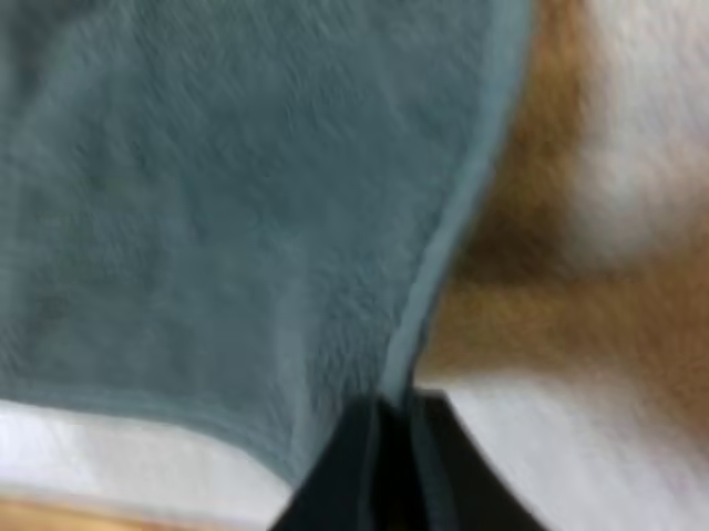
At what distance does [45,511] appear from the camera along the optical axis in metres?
0.343

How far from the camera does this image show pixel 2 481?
13.99 inches

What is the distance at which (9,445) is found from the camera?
341 mm

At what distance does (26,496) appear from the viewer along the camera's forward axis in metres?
0.348

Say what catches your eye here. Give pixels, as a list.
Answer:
- hem (443,254)

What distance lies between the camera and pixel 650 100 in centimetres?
16.2
